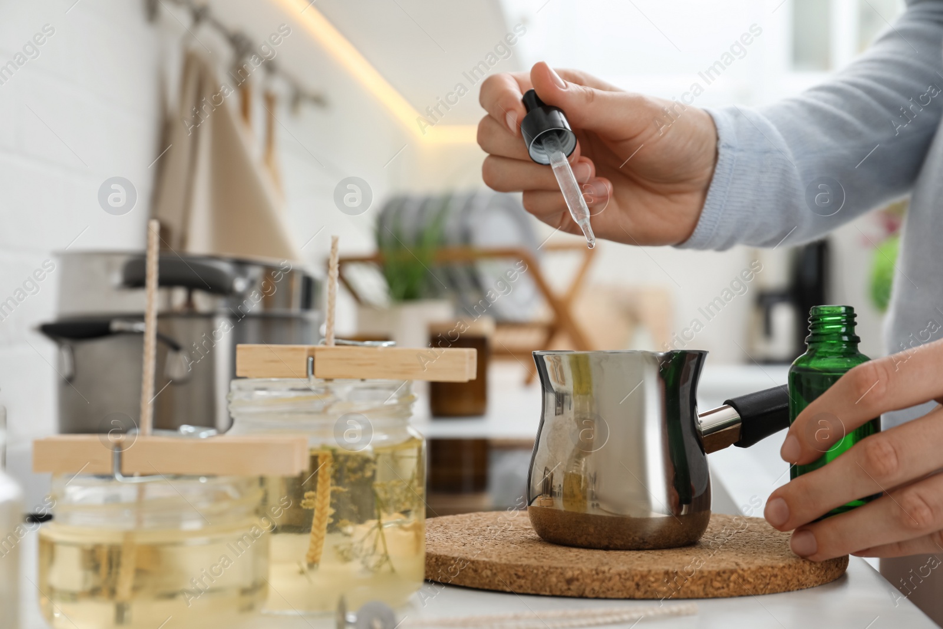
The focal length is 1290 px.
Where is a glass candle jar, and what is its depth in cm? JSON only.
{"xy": [340, 491], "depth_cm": 50.8}
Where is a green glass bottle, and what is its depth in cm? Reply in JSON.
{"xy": [825, 374], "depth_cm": 61.4}
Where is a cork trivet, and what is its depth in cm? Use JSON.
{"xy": [617, 570], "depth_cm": 54.4}
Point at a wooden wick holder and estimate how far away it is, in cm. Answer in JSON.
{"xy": [171, 454], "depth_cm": 45.4}
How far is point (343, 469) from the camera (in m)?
0.509
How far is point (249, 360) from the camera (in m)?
0.517
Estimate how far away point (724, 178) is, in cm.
83.4
